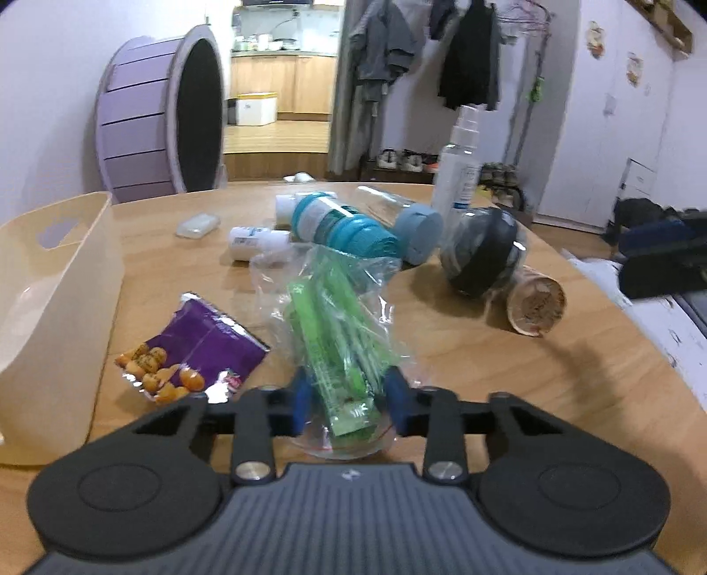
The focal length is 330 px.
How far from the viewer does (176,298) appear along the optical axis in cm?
21.6

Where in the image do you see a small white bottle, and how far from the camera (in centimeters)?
(252, 241), 24.3 centimeters

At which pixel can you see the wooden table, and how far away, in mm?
[508, 376], 187 mm

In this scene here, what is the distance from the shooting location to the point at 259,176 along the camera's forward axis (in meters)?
1.946

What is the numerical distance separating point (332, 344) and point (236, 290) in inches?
4.57

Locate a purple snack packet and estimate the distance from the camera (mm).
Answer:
[194,354], 148 mm

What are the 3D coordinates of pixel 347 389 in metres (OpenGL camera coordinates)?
(-0.001, -0.038, -0.134)

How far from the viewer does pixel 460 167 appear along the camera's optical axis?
0.264 meters

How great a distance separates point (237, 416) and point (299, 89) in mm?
3493

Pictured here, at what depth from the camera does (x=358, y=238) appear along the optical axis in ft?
0.727

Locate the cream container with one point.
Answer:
(48, 309)

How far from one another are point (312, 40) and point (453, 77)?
2.325m

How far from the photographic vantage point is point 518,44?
1436mm

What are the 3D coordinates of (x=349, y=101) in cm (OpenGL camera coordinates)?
(0.0, 111.0, -163.8)

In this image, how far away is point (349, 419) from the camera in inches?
4.98

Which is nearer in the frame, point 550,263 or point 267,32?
point 550,263

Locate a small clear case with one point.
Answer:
(199, 225)

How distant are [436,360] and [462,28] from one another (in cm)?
184.7

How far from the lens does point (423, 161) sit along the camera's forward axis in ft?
5.887

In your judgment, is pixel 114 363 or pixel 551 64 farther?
pixel 551 64

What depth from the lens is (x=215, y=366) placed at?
0.502ft

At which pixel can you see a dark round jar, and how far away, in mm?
(481, 250), 206 mm
